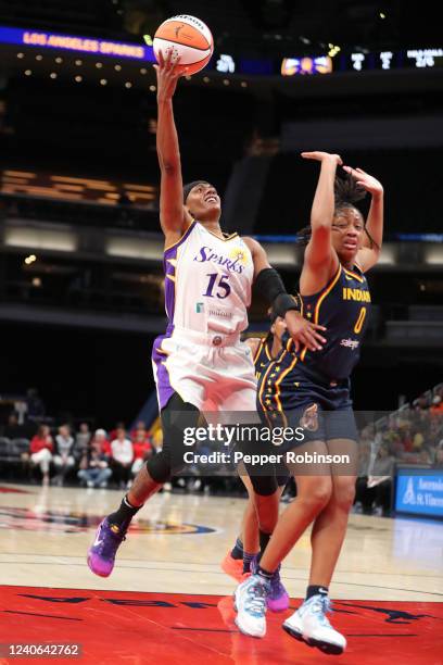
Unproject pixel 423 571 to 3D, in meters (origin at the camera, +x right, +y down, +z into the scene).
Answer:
(1.84, 2.16, 8.71)

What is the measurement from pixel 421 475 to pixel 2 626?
11.7 metres

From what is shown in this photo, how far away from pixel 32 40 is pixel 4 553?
2434 cm

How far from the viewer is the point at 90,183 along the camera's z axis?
3228cm

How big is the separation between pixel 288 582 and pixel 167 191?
325 centimetres

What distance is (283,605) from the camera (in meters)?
5.23

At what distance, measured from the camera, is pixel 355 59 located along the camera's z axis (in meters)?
30.3

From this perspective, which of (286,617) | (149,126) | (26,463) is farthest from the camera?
(149,126)

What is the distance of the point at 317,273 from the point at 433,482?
11125 mm

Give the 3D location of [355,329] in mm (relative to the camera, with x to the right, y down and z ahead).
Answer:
(667, -14, 4781)

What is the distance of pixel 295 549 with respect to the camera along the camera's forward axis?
9812 millimetres

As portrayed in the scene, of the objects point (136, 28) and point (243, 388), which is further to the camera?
point (136, 28)

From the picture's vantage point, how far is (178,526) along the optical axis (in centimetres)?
1181

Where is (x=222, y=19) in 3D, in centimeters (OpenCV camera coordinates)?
(2, -1038, 3183)

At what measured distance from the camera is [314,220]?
4.55m

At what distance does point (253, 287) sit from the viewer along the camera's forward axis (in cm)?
556

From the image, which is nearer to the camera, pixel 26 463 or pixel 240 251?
pixel 240 251

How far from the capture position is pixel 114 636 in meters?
4.57

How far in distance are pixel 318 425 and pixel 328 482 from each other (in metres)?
0.28

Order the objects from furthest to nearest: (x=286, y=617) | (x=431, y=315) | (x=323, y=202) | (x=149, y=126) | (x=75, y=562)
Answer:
1. (x=149, y=126)
2. (x=431, y=315)
3. (x=75, y=562)
4. (x=286, y=617)
5. (x=323, y=202)

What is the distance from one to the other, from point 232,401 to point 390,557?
4.99m

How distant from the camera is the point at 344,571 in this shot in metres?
8.15

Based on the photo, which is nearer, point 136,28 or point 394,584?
point 394,584
